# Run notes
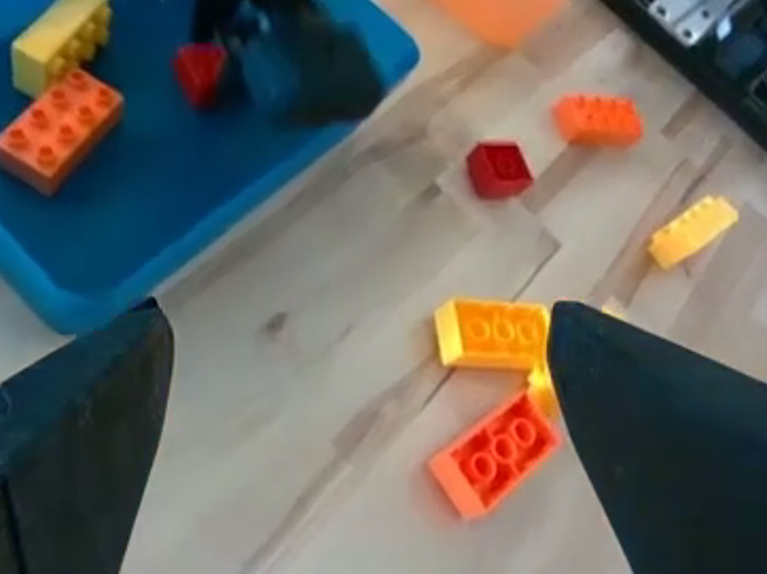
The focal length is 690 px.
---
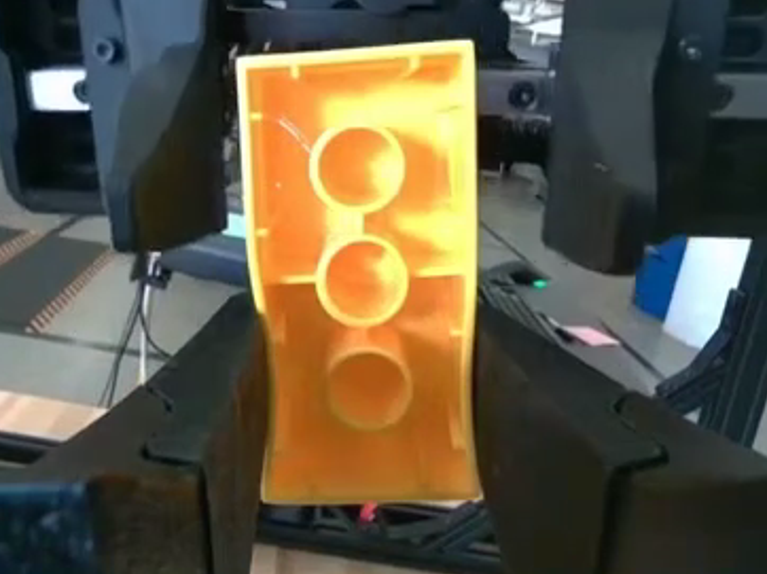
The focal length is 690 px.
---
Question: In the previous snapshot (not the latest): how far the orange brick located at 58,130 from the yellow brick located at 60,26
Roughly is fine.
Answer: 0.06 m

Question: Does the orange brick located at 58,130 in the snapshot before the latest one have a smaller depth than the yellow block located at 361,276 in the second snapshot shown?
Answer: no

